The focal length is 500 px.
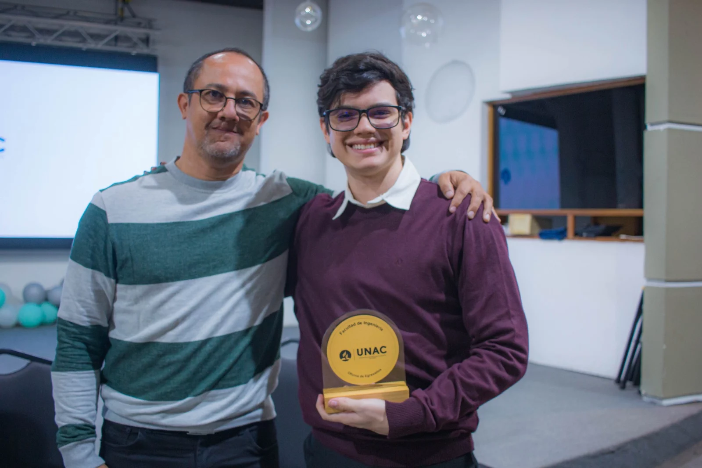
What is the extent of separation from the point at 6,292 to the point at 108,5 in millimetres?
3334

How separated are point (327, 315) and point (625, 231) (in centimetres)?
335

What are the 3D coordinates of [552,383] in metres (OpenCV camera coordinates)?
(1.42, 1.05, 3.51)

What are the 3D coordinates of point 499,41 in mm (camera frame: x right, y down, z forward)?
(1218, -1578, 4102)

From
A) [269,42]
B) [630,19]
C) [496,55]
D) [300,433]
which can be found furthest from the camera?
[269,42]

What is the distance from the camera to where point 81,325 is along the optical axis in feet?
4.11

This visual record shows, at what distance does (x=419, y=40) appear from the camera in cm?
358

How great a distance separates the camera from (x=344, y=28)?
5242 mm

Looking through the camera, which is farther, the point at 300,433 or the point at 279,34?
the point at 279,34

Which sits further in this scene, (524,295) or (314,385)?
(524,295)

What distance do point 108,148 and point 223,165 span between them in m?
4.61

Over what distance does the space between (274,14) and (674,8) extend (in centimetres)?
349

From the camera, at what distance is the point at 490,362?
0.94m

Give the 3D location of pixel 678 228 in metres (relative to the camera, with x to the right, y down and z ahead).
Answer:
(2.06, -0.04, 3.15)

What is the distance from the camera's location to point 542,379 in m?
3.62

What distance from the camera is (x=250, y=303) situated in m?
1.32

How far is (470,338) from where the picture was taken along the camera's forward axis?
1.06 m

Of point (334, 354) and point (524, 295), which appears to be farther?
point (524, 295)

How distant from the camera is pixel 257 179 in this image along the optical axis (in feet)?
4.79

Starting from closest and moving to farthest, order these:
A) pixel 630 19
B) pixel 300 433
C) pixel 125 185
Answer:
pixel 125 185
pixel 300 433
pixel 630 19

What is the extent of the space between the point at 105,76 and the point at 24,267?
87.6 inches

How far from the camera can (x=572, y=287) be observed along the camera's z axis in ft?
12.6

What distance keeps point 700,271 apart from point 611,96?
1.39 meters
